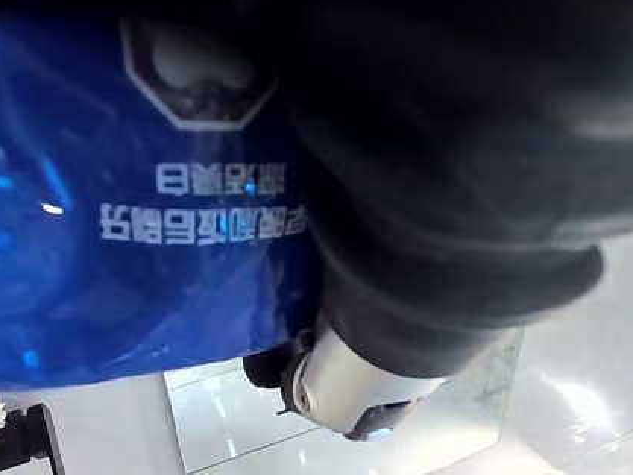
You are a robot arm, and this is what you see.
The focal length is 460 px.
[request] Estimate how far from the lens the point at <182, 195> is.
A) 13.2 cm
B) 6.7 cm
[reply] B
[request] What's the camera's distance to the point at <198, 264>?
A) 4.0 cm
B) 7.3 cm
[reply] B
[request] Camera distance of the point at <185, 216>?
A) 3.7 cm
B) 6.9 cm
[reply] B
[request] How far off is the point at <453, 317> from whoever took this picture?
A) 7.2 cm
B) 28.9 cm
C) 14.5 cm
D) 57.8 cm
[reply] A
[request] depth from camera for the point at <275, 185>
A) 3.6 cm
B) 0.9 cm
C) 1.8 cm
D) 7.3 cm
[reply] D
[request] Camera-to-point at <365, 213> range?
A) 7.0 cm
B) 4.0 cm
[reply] A
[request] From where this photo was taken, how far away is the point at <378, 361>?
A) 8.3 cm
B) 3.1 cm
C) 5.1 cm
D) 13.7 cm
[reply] A
